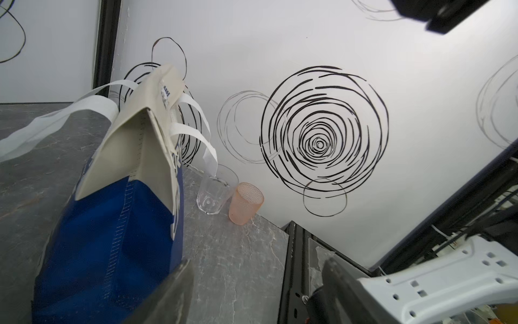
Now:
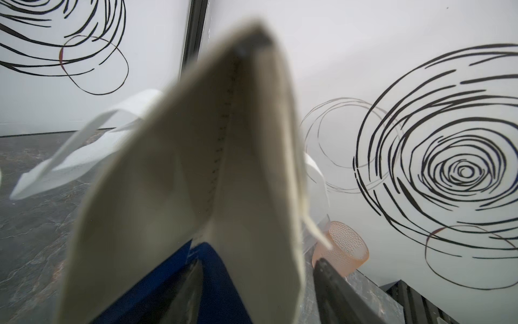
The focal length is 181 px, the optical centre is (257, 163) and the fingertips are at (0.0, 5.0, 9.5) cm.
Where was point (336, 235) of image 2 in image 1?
[242, 191]
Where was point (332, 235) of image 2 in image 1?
[240, 191]
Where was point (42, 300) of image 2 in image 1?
out of view
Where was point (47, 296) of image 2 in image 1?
out of view
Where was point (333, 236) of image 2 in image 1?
[240, 191]
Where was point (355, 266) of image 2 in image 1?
[255, 209]
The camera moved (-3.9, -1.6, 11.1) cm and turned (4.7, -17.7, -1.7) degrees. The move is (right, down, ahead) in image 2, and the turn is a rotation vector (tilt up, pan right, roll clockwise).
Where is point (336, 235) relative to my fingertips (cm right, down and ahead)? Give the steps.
Same point in image 1: (242, 191)
Lens distortion: small
With the camera's turn undone = (242, 191) rotated by (-4.7, 17.7, 1.7) degrees = (298, 208)
Disparity in x = 298 − 336 = -38 px
Pixels from centre = 298 − 257 = 41 px
Depth = (focal length × move right − pixels from centre × move ahead) ÷ disparity = (181 × (-3.9) − 41 × 11.1) ÷ (-38) = (-705.9 − 455.1) ÷ (-38) = -1161 ÷ (-38) = 30.6 cm
Right of the camera ≈ 13.4 cm
Down from the camera ≈ 11.3 cm
From the fingertips = (right, down, depth) − fingertips = (13.4, 11.3, 30.6) − (0.0, 5.0, 9.5) = (13.4, 6.3, 21.1) cm
Between the fingers? no
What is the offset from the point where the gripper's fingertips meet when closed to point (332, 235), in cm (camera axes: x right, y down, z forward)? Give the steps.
Same point in image 1: (240, 191)
Lens distortion: small
With the camera's turn undone = (240, 191) rotated by (-4.7, 17.7, 1.7) degrees = (296, 208)
Disparity in x = 296 − 332 = -36 px
Pixels from centre = 296 − 257 = 39 px
Depth = (focal length × move right − pixels from centre × move ahead) ÷ disparity = (181 × (-3.9) − 39 × 11.1) ÷ (-36) = (-705.9 − 432.9) ÷ (-36) = -1138.8 ÷ (-36) = 31.6 cm
Right of the camera ≈ 13.3 cm
Down from the camera ≈ 11.7 cm
From the fingertips = (right, down, depth) − fingertips = (13.3, 11.7, 31.6) − (0.0, 5.0, 9.5) = (13.3, 6.7, 22.1) cm
Between the fingers? no
